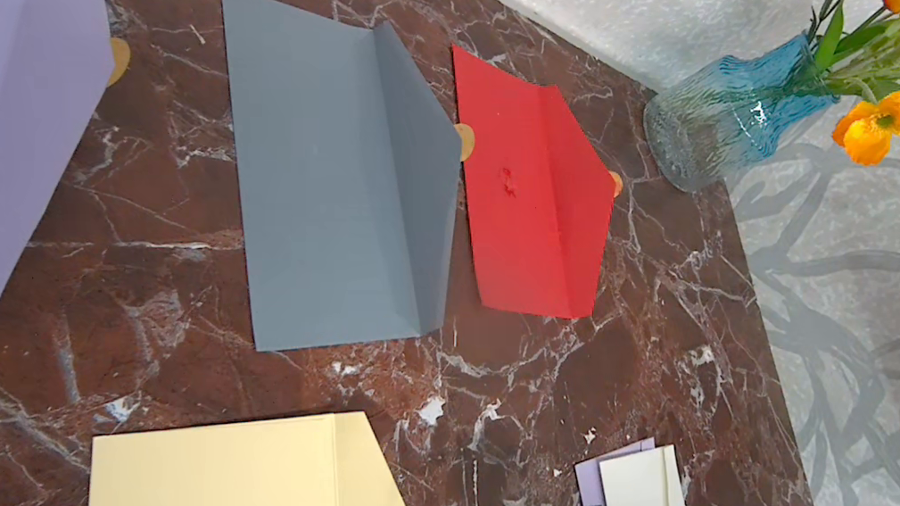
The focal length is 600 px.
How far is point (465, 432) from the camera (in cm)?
40.0
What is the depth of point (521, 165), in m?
0.538
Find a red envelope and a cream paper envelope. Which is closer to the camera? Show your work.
Red envelope: pixel (540, 186), depth: about 54.8 cm
Cream paper envelope: pixel (201, 490), depth: about 28.1 cm
Depths: 28.1 < 54.8
Closer: cream paper envelope
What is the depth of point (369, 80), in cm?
44.0
